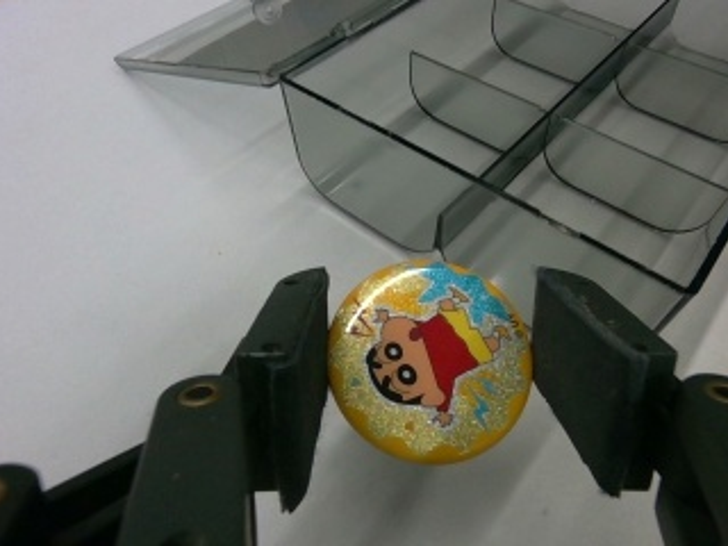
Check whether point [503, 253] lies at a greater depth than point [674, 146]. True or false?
False
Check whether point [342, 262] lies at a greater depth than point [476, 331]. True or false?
True
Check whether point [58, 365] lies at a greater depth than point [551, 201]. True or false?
False
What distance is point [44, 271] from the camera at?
165 mm
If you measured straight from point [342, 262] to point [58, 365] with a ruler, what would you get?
87 mm
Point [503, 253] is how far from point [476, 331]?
41 mm
